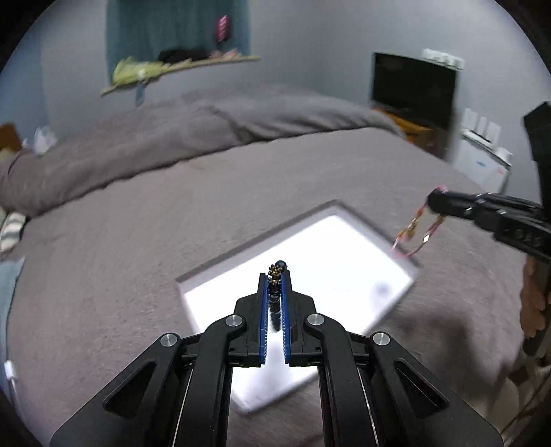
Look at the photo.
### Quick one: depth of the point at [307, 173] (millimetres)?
495 millimetres

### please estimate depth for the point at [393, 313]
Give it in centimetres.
23.0 centimetres

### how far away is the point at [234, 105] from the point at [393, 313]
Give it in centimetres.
74.5 centimetres

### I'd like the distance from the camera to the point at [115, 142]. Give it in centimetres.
55.0 centimetres

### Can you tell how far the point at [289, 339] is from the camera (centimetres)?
7.1 centimetres

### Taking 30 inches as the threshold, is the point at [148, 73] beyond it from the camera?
Yes

